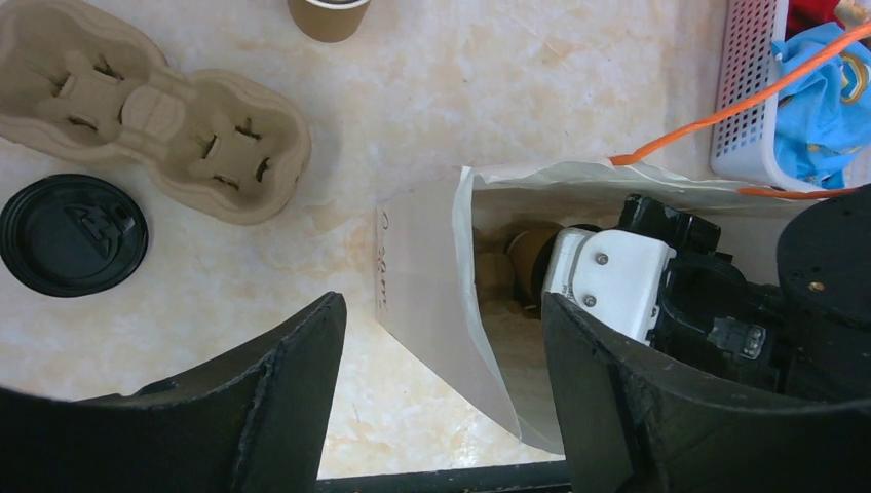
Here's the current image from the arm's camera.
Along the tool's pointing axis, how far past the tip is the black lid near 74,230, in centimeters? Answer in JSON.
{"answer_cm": 14.8}

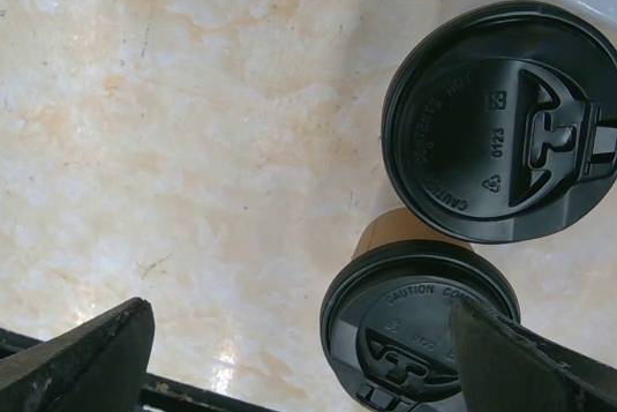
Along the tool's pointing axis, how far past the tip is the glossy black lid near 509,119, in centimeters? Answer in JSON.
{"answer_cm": 6.2}

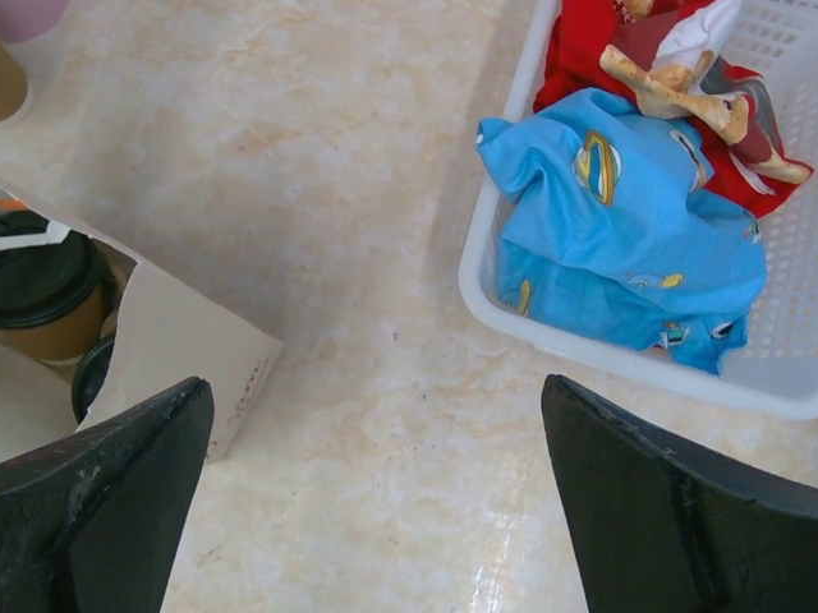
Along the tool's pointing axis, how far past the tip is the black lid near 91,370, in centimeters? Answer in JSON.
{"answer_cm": 10.5}

